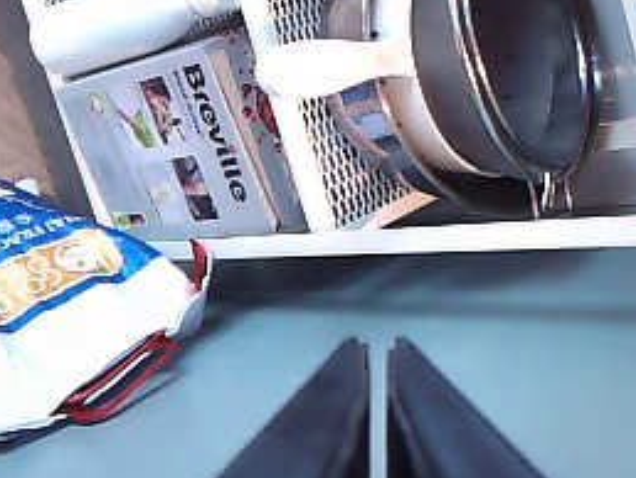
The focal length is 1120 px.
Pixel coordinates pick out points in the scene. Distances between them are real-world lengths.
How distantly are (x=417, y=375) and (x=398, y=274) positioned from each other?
87.5 cm

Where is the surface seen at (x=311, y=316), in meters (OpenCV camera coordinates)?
(-0.005, 0.065, 0.959)

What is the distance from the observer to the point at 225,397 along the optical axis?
0.843 meters

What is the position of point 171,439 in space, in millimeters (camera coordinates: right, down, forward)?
(-101, 137, 794)

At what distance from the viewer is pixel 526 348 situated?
28.58 inches

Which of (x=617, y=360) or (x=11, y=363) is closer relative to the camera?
(x=617, y=360)

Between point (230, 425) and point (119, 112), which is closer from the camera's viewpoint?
point (230, 425)

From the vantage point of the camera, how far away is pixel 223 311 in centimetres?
107.4

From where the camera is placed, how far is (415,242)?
81.0 centimetres

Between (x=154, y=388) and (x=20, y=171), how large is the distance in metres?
0.457

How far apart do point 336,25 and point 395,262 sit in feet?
0.956

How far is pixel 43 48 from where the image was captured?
109.8cm

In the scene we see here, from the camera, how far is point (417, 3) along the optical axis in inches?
29.53

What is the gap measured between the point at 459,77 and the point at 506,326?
0.582 feet

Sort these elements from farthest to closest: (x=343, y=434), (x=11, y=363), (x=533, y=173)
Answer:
1. (x=11, y=363)
2. (x=533, y=173)
3. (x=343, y=434)

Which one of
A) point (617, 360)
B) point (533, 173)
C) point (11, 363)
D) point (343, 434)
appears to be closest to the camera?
point (343, 434)

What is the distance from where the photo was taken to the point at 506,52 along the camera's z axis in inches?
32.42

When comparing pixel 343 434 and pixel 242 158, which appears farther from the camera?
pixel 242 158

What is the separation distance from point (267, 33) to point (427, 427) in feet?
2.516

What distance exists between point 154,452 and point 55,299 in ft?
0.808

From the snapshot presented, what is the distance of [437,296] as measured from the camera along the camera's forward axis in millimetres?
894

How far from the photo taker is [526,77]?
33.85 inches

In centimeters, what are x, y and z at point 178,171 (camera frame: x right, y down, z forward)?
(-12.7, -6.2, 102.4)
